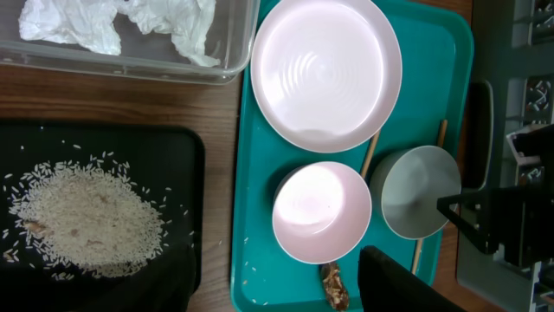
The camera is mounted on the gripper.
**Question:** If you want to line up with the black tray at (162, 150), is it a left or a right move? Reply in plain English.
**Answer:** That's left.

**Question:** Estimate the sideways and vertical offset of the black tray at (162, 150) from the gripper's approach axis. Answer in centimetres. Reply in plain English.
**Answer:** It's 12.6 cm to the left and 5.7 cm down in the gripper's frame.

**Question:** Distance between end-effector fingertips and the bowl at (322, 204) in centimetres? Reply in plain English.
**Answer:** About 27.2 cm from the bowl at (322, 204).

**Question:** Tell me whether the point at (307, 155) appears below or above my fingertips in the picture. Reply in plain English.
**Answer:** In the picture, the point at (307, 155) is above the fingertips.

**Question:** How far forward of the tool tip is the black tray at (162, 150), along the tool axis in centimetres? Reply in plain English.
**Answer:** Approx. 20.8 cm.

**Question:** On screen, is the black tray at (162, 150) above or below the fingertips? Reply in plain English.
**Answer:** The black tray at (162, 150) appears above the fingertips in the frame.

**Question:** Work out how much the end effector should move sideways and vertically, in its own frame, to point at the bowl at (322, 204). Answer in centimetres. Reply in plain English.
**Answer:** In the gripper's own frame, pointing the fingers straight at the bowl at (322, 204) calls for a shift of 5.7 cm to the right and 14.0 cm down.

